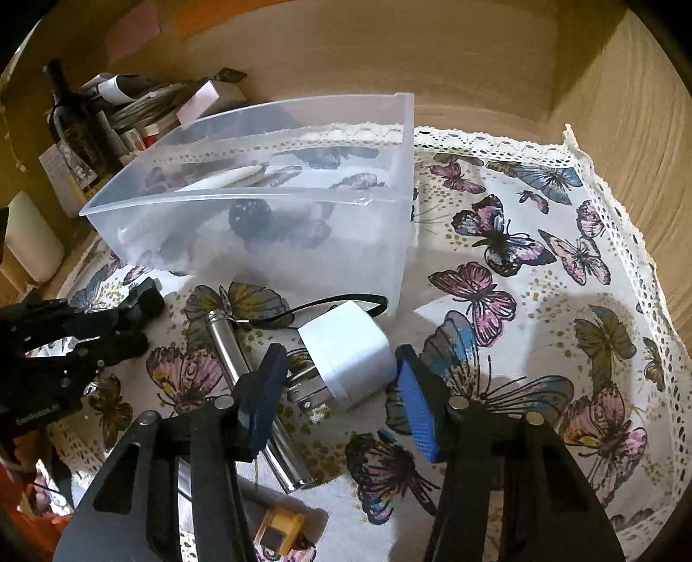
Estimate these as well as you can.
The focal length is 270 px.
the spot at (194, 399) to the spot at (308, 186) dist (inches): 7
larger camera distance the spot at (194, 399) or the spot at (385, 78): spot at (385, 78)
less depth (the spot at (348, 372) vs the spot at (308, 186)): spot at (348, 372)
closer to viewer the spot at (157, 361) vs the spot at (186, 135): spot at (157, 361)
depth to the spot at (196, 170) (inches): 11
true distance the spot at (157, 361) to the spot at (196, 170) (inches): 10
